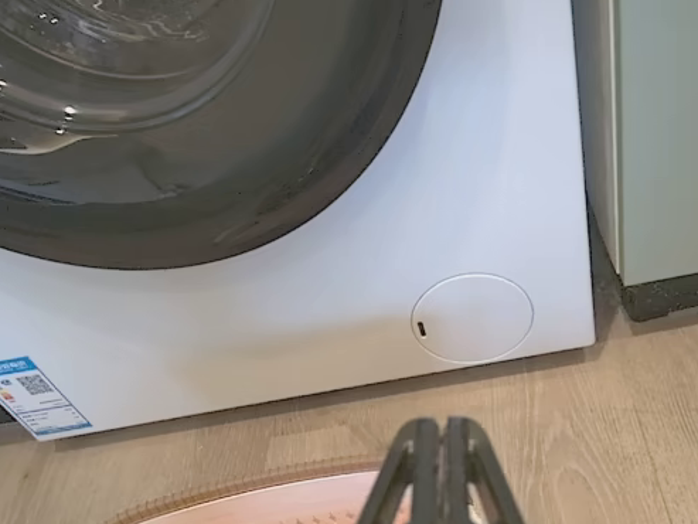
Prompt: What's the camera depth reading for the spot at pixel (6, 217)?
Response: 0.561 m

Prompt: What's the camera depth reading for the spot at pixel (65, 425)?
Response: 0.765 m

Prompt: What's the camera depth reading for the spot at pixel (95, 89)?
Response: 0.540 m

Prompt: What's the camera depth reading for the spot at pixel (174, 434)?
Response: 0.769 m

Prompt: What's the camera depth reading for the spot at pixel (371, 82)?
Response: 0.468 m

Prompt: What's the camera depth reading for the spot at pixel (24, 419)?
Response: 0.761 m

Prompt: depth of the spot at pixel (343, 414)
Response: 0.717 m

